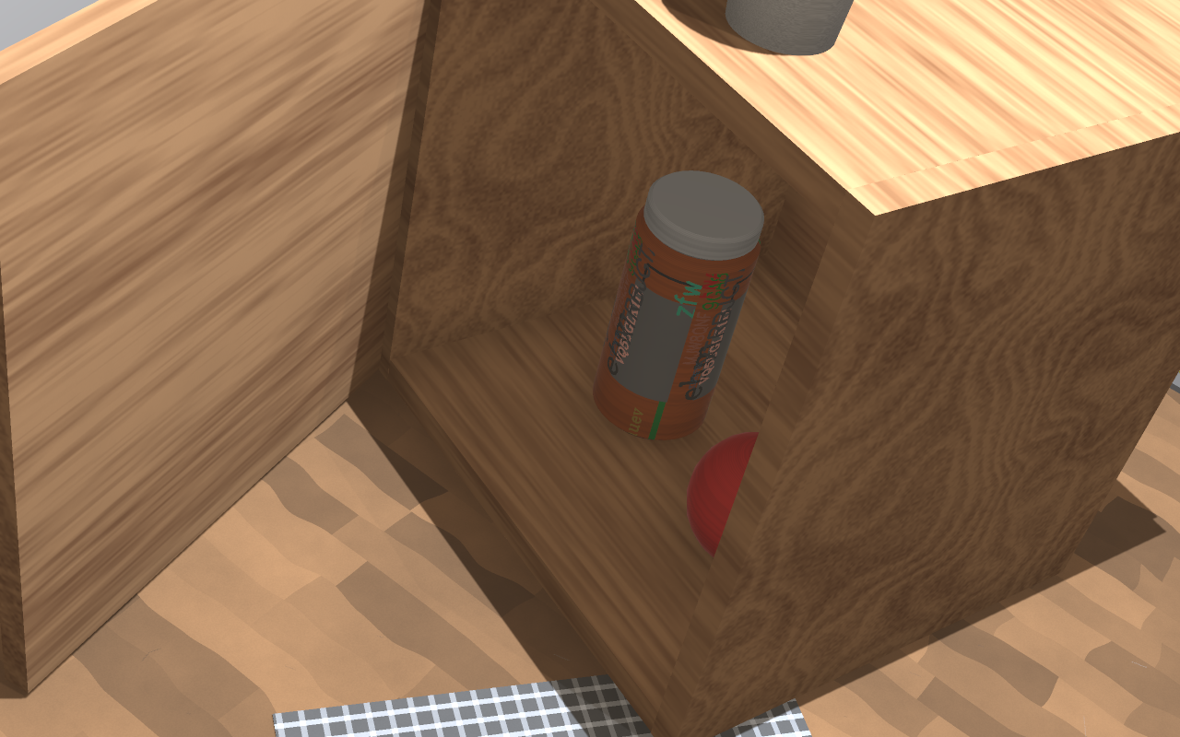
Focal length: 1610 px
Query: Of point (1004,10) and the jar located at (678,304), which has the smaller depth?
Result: point (1004,10)
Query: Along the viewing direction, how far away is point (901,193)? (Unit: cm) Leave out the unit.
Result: 59.0
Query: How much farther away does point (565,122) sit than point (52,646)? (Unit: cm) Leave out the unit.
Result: 14.9
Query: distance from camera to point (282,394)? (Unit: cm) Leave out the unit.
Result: 85.2
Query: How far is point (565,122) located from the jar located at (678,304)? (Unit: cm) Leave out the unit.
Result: 12.5
